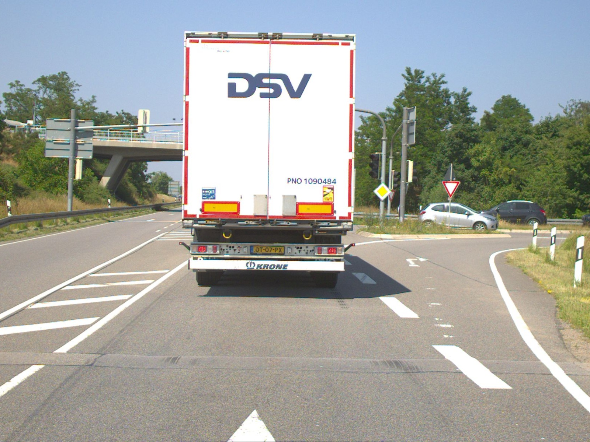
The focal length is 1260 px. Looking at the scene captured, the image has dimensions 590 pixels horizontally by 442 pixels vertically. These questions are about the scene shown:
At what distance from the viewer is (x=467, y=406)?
30.7 feet

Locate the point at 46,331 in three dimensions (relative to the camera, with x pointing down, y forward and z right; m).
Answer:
(1.22, 14.02, -2.76)

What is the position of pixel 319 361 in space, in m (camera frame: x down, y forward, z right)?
(1.31, 11.85, 0.23)

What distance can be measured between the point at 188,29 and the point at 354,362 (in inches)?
319

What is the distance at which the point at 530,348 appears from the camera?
1330 centimetres

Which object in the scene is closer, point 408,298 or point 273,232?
point 408,298

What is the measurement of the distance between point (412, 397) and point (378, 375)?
1362 millimetres

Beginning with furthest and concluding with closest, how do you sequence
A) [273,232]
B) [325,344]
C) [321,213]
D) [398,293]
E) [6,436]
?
[273,232]
[398,293]
[321,213]
[325,344]
[6,436]

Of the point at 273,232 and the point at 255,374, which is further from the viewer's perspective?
the point at 273,232

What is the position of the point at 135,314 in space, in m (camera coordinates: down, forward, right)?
(1.17, 15.97, -2.01)

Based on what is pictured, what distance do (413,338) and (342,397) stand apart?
4408 mm

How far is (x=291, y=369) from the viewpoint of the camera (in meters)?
11.2

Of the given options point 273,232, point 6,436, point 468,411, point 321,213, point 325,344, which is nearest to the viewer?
point 6,436

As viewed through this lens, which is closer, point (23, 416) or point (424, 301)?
point (23, 416)

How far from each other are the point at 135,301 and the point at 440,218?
1756 inches

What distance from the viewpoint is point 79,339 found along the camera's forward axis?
13.3 m

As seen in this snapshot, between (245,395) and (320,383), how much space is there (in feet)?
3.33

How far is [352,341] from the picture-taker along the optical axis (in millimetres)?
13572

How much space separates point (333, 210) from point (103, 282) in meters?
5.10

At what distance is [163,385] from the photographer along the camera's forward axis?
400 inches

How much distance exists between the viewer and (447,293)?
20.7m

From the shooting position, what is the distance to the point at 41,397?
9.42m

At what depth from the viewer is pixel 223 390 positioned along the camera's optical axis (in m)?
9.93
